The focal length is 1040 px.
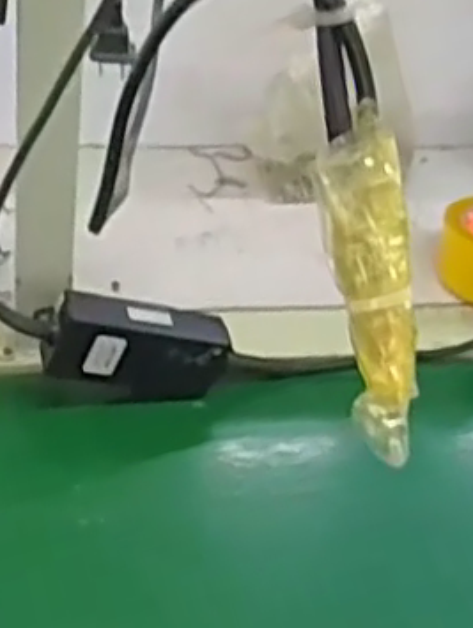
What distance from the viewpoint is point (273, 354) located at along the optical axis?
79.5cm

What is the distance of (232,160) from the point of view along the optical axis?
93.1 centimetres

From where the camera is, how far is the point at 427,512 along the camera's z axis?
3.110 feet

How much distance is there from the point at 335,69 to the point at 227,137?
0.717m

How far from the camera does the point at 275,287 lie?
814 millimetres

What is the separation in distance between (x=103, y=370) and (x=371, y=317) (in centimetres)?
44.7

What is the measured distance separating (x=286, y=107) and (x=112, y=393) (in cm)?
29.1

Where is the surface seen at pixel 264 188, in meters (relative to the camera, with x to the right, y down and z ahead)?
(0.025, -0.110, 0.908)

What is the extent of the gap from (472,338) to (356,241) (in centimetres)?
56.8

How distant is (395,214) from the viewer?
22.4 cm

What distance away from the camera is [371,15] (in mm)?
830

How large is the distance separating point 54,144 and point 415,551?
52.2 centimetres

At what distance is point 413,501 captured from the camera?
951 millimetres

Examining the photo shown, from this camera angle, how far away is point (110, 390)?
67.7 centimetres

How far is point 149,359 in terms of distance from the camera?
66.1 centimetres

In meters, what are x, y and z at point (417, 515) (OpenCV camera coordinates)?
(0.157, 0.174, 0.952)

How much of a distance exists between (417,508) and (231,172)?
1.105 ft

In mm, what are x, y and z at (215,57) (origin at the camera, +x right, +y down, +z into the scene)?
(-18, -226, 900)
